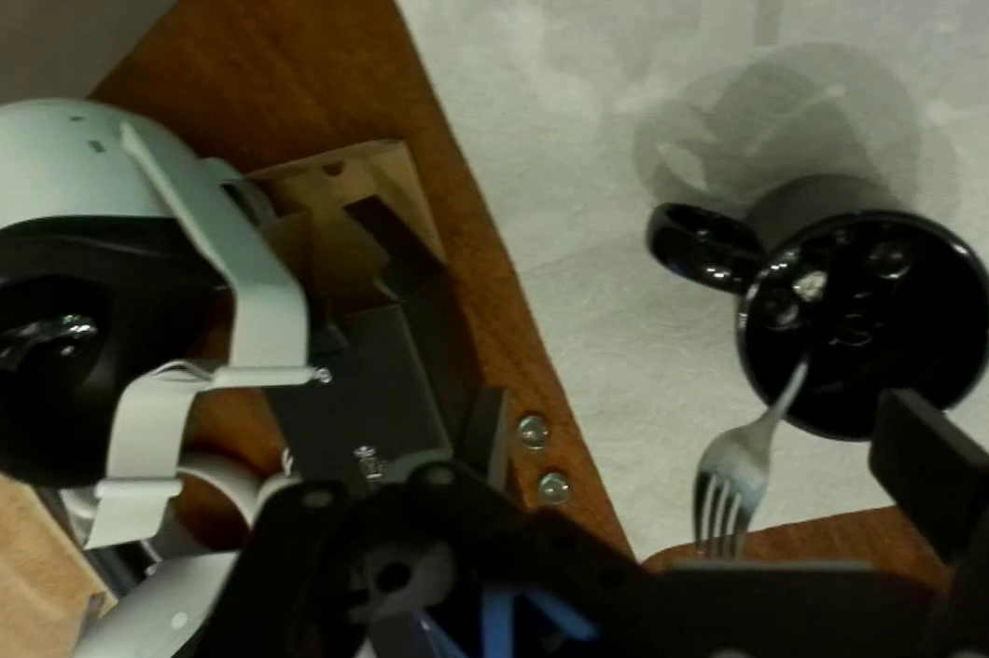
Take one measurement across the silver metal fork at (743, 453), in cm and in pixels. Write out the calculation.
Actual span ≈ 2.1 cm
Endpoints: (710, 442), (771, 463)
Span in pixels = √((771 − 710)² + (463 − 442)²) = 65 px
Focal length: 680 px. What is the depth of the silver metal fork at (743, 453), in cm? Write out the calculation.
Depth = focal length × actual span / span in pixels = 680 × 2.1 / 65 = 22.0 cm
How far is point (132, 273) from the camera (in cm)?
27.3
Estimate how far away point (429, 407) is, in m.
0.304
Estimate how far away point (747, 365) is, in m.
0.240
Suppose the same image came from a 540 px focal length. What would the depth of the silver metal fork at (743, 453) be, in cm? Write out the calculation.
Depth = focal length × actual span / span in pixels = 540 × 2.1 / 65 = 17.4 cm
